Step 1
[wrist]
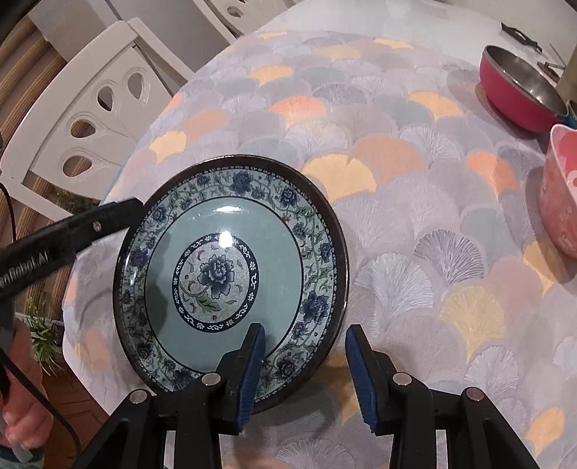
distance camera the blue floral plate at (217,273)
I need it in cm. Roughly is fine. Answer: Looks like 16cm.
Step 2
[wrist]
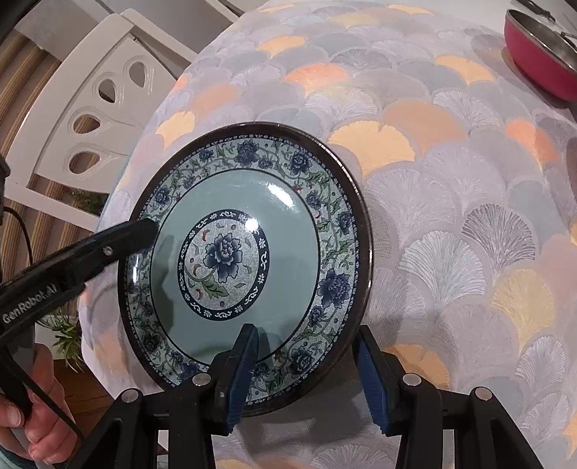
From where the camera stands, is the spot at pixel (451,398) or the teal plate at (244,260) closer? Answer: The spot at pixel (451,398) is closest.
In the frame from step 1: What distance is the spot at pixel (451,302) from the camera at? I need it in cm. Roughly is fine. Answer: I'd say 13cm.
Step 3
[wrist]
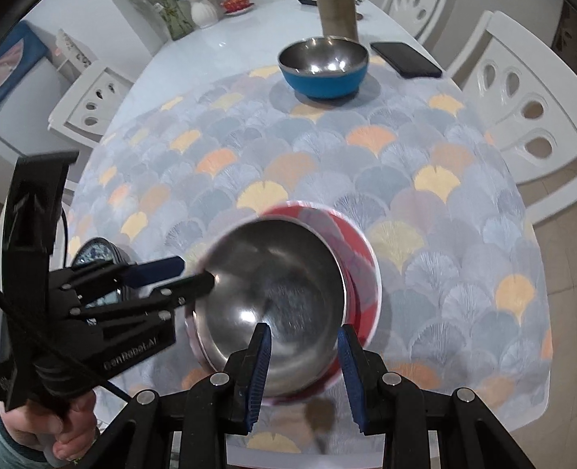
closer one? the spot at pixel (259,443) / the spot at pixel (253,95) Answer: The closer one is the spot at pixel (259,443).
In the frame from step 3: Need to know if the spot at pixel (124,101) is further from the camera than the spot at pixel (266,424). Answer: yes
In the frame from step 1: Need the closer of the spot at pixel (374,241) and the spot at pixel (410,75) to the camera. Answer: Pretty sure it's the spot at pixel (374,241).
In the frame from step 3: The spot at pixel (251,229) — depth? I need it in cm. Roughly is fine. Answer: I'd estimate 16cm.
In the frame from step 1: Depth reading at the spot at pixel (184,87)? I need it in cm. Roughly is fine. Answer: 29cm from the camera.
